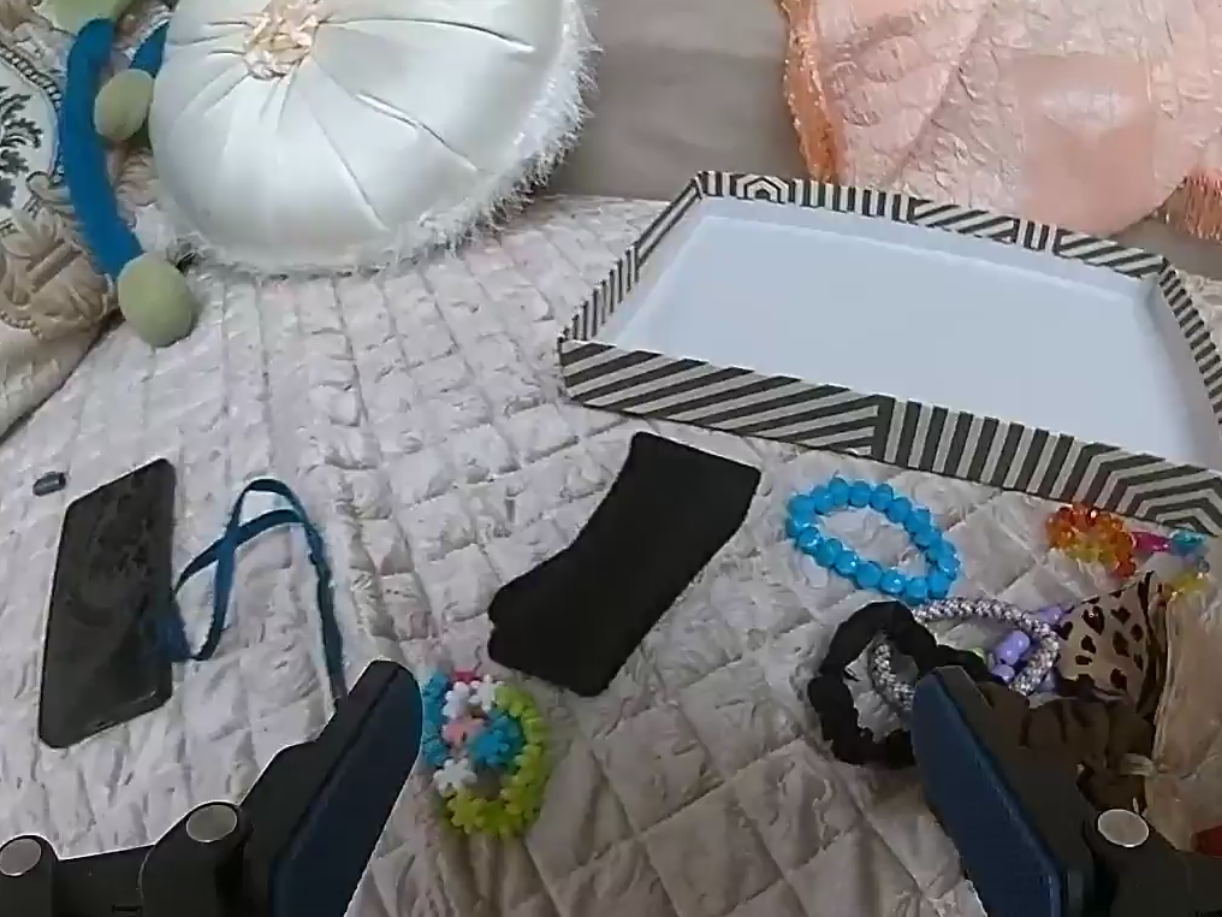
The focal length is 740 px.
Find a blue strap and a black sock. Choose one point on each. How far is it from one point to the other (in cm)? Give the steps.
Blue strap: pixel (290, 515), depth ≈ 28.5 cm
Black sock: pixel (577, 614), depth ≈ 23.9 cm
Difference across the image ≈ 13.3 cm
Depth difference = 28.5 - 23.9 = 4.6 cm
Straight-line distance = √(difference across the image² + depth difference²) = √(13.3² + 4.6²) = 14.1 cm
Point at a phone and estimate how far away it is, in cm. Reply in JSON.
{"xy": [104, 668], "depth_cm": 24.3}
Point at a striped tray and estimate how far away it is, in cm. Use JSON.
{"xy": [1066, 331], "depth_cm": 38.9}
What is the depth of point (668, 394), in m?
0.33
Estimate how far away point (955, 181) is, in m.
0.48
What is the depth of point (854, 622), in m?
0.24
